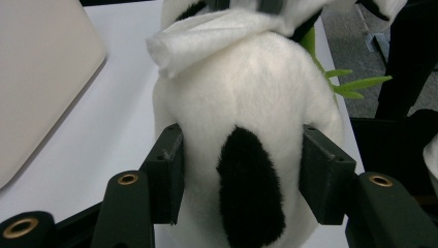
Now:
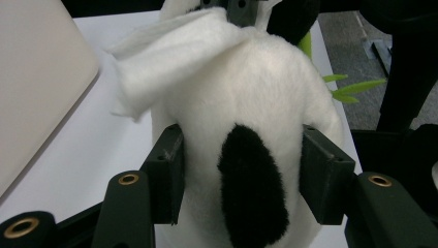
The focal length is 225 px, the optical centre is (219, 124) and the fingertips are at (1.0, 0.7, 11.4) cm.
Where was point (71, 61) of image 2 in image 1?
[81, 47]
